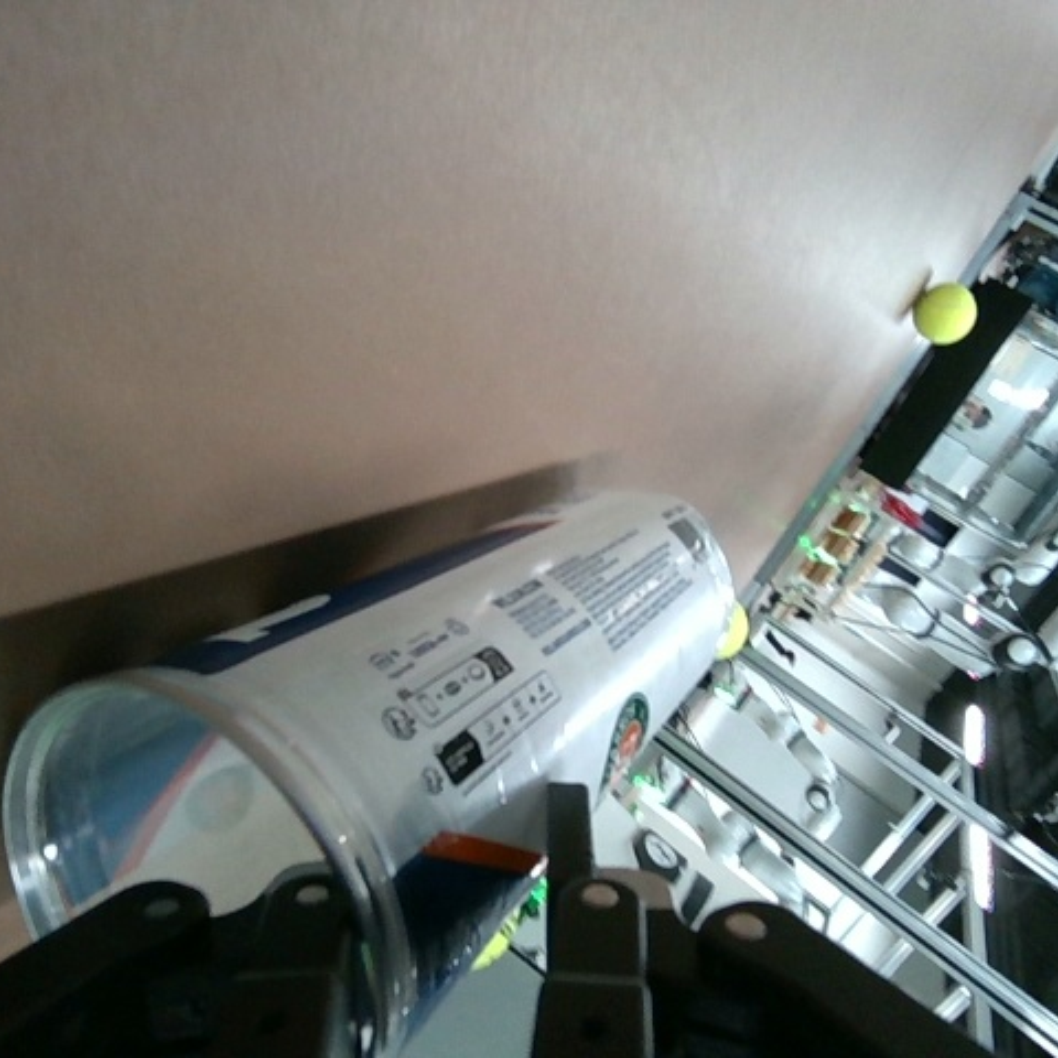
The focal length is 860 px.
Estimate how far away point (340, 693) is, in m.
0.129
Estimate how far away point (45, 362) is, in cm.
9.9
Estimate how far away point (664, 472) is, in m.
0.418
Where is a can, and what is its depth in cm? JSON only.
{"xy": [384, 728], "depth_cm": 12.9}
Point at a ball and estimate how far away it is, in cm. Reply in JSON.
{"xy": [946, 309], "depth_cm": 94.2}
